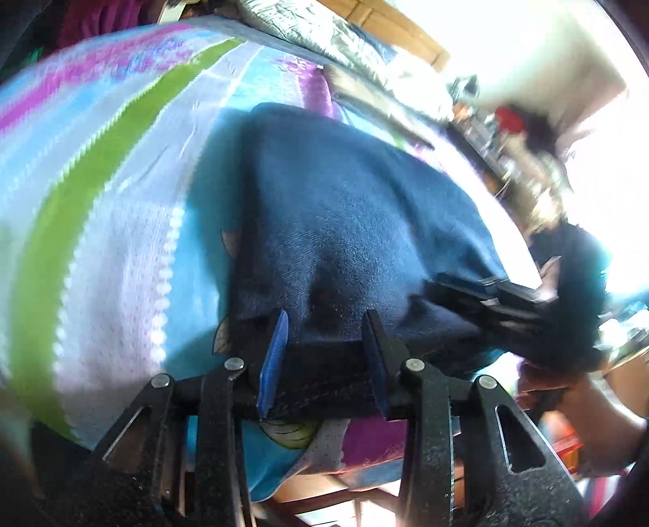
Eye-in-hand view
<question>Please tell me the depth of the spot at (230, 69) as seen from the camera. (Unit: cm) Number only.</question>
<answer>31.8</answer>
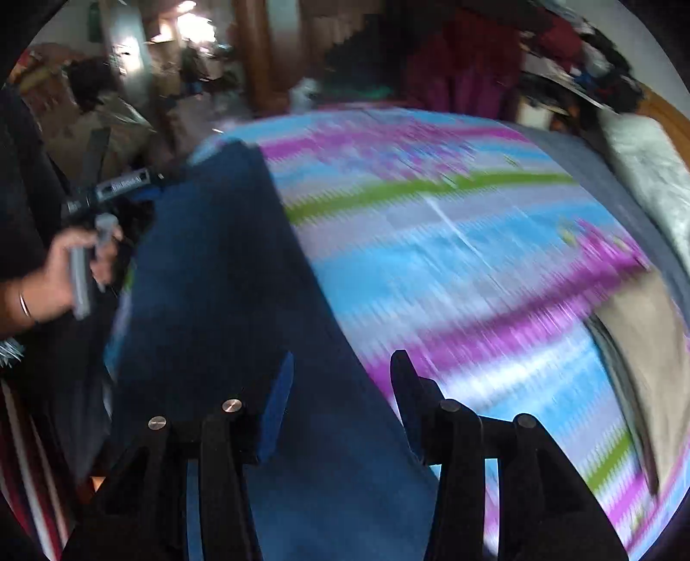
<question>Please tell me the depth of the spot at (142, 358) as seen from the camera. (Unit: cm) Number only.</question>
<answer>17.7</answer>
